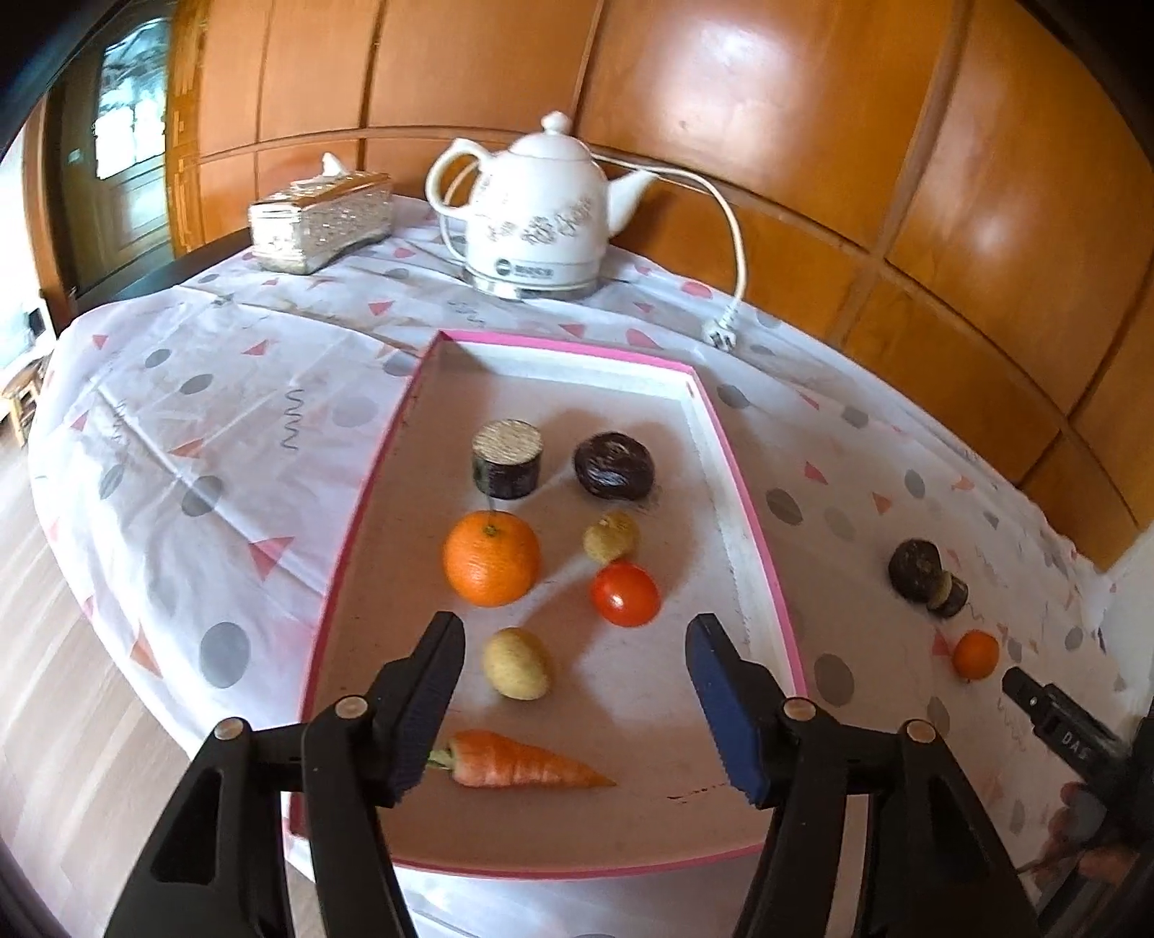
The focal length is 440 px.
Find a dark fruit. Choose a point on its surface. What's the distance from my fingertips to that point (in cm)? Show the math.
Where the fingertips would meet: at (572, 617), depth ≈ 13.1 cm
Dark fruit: at (611, 464), depth ≈ 22.7 cm
Ahead = object depth − fingertip depth = 22.7 − 13.1 = 9.6 cm
Right of the fingertips ≈ 2.0 cm
Down from the fingertips ≈ -5.4 cm
Distance = √(ahead² + right² + down²) = √(9.6² + 2.0² + (-5.4)²) = 11.2 cm
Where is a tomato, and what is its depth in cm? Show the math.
Location: (627, 597)
Opposite edges: (600, 570), (650, 620)
Apparent span = √((650 − 600)² + (620 − 570)²) = 71 px
Physical span ≈ 3.0 cm
Depth = focal length × physical span ÷ apparent span = 440 × 3.0 ÷ 71 = 18.6 cm
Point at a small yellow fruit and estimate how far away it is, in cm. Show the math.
Location: (514, 659)
Opposite edges: (482, 663), (549, 663)
Apparent span = 549 − 482 = 67 px
Physical span ≈ 2.4 cm
Depth = focal length × physical span ÷ apparent span = 440 × 2.4 ÷ 67 = 15.8 cm
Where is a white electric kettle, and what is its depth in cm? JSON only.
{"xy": [542, 213], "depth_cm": 34.1}
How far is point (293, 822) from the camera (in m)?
0.088
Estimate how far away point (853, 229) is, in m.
0.349
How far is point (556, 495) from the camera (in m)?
0.236
